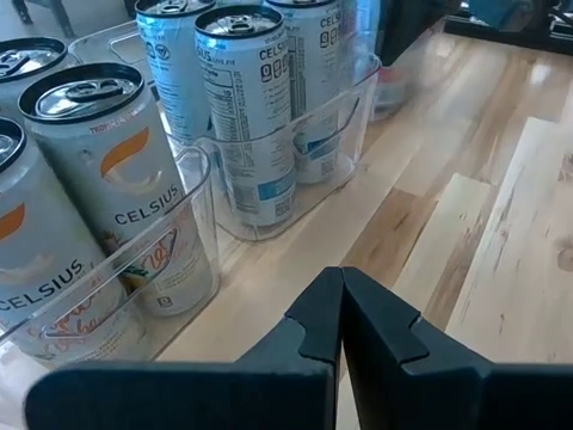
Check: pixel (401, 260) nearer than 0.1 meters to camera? no
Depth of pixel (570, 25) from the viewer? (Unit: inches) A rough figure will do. roughly 21 inches
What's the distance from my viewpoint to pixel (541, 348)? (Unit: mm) roughly 238 millimeters
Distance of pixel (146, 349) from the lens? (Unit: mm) roughly 255 millimeters
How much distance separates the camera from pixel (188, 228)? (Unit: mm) roughly 238 millimeters
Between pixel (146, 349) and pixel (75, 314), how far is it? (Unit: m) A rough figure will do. roughly 0.07 meters
